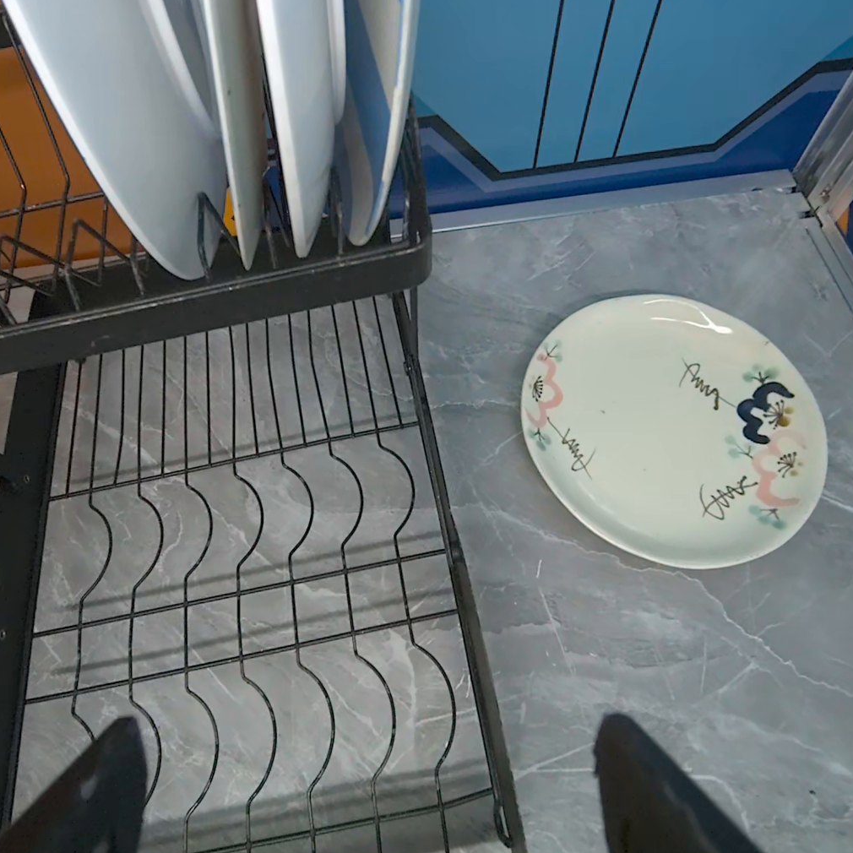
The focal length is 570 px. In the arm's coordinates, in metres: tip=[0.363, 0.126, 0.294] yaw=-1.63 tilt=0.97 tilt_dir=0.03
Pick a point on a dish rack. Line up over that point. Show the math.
Dish rack: at (229, 588)
Going straight down, the gripper lands at: (422, 749)
Error right in the picture ≈ -0.129 m
Error up in the picture ≈ 0.093 m
Picture right, in the arm's axes = (cos(yaw), sin(yaw)) = (cos(-1.63), sin(-1.63)) = (-0.059, -0.998)
Picture up, in the arm's axes = (-sin(yaw), cos(yaw)) = (0.998, -0.059)
Move = error right × picture right + error up × picture up = -0.129 × (-0.059, -0.998) + 0.093 × (0.998, -0.059) = (0.100, 0.123) m
Target = tip + move = (0.363, 0.126) + (0.100, 0.123) = (0.463, 0.249) m
Length of the move = √(0.100² + 0.123²) = 0.159 m
Lined up before the move (within 0.02 m)? 0.159 ≥ 0.02, so no
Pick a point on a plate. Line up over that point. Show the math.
Plate: at (668, 411)
Going straight down, the gripper lands at: (422, 749)
Error right in the picture ≈ 0.187 m
Error up in the picture ≈ 0.200 m
Picture right, in the arm's axes = (cos(yaw), sin(yaw)) = (cos(-1.63), sin(-1.63)) = (-0.059, -0.998)
Picture up, in the arm's axes = (-sin(yaw), cos(yaw)) = (0.998, -0.059)
Move = error right × picture right + error up × picture up = 0.187 × (-0.059, -0.998) + 0.200 × (0.998, -0.059) = (0.189, -0.198) m
Target = tip + move = (0.363, 0.126) + (0.189, -0.198) = (0.552, -0.072) m
Length of the move = √(0.189² + (-0.198)²) = 0.274 m
Lined up before the move (within 0.02 m)? 0.274 ≥ 0.02, so no
